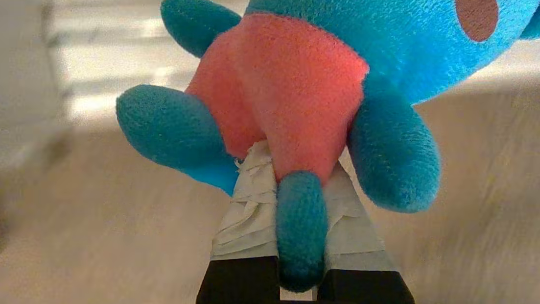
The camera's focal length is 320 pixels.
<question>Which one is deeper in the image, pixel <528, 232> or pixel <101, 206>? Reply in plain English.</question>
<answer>Of the two, pixel <101, 206> and pixel <528, 232>, the farther is pixel <528, 232>.</answer>
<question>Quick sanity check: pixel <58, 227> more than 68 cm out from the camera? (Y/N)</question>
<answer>N</answer>
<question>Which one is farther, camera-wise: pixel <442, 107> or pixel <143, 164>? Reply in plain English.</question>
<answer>Comparing pixel <442, 107> with pixel <143, 164>, the object at greater depth is pixel <442, 107>.</answer>
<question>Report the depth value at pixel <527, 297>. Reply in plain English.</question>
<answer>In this image, the depth of pixel <527, 297> is roughly 54.3 cm.</answer>
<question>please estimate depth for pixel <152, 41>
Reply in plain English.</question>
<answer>Along the camera's viewing axis, pixel <152, 41> is 27.7 cm out.</answer>
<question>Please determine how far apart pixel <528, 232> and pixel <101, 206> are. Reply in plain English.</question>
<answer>The distance separating pixel <528, 232> and pixel <101, 206> is roughly 63.9 cm.</answer>
